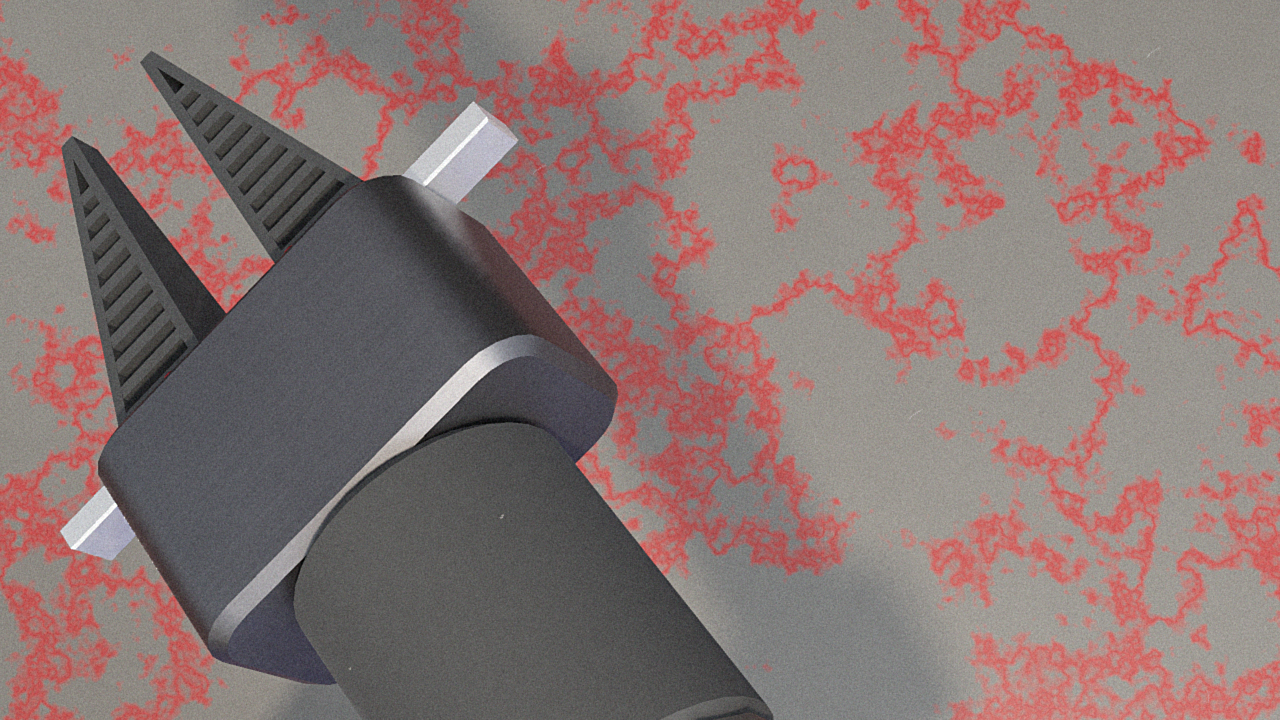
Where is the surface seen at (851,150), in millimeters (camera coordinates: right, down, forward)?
(157, -156, 1665)

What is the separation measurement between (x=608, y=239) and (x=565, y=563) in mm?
1278

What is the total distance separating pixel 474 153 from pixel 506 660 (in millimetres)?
112

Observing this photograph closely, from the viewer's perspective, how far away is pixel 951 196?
5.440 ft

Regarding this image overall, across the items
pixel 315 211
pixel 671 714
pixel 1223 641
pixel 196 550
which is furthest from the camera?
pixel 1223 641

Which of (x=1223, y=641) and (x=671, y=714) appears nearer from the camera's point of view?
(x=671, y=714)

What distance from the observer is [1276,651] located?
1592 millimetres

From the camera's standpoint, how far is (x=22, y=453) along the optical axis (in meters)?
1.624

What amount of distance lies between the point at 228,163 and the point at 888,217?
4.045 feet

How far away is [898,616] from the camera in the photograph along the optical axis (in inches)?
62.90

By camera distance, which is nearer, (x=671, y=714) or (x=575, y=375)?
(x=671, y=714)

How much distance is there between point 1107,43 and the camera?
168.1cm

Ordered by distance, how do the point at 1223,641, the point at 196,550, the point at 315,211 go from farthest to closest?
the point at 1223,641, the point at 315,211, the point at 196,550

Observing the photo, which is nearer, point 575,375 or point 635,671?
point 635,671

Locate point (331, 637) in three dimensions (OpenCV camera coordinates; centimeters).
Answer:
(-5.4, 4.9, 39.4)

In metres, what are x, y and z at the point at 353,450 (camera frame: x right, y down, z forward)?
(-0.051, 0.016, 0.400)

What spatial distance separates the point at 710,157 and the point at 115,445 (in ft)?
4.132

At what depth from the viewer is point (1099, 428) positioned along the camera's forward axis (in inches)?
63.92

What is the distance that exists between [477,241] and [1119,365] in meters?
1.264

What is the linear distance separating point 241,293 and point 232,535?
1261 millimetres

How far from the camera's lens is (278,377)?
41.2 cm

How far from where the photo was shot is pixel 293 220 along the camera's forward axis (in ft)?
1.436

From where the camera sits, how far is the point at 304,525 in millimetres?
400
